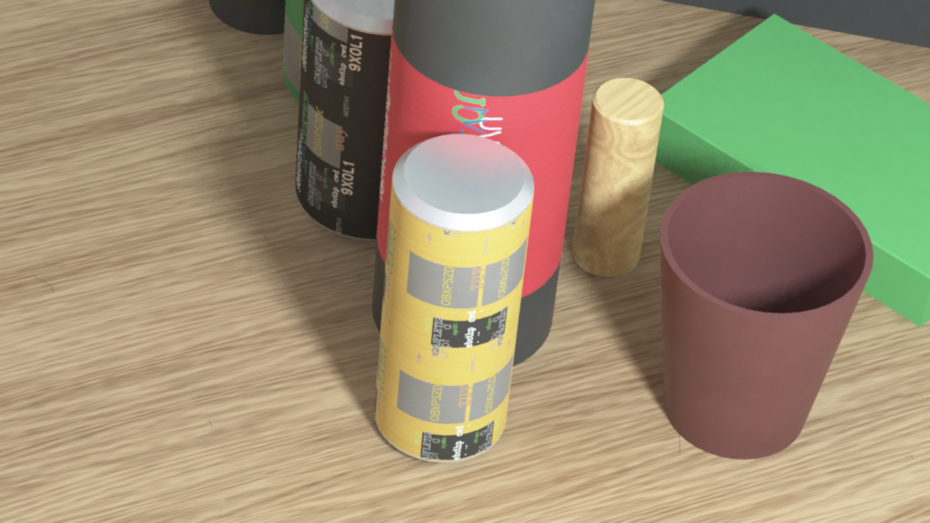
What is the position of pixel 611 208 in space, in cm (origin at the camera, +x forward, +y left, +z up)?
(123.7, -6.1, 2.2)

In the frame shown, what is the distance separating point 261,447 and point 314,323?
0.074 meters

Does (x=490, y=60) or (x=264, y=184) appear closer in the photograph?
(x=490, y=60)

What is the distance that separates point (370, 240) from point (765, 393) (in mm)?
200

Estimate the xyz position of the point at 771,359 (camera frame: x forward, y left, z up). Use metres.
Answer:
(1.143, -0.118, -0.038)

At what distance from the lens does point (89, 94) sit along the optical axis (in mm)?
1327

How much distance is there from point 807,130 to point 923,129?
0.052m

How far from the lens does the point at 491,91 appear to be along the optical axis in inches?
43.81

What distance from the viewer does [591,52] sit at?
137.5 centimetres

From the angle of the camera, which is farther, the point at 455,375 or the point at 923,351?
the point at 923,351

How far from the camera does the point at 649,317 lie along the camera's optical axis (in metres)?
1.251

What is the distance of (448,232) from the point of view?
1.091 m

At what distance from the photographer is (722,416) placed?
3.855 feet

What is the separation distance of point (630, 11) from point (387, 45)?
0.775 feet

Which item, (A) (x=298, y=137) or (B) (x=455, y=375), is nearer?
(B) (x=455, y=375)

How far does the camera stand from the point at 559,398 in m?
1.212

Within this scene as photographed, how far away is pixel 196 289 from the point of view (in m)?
1.242
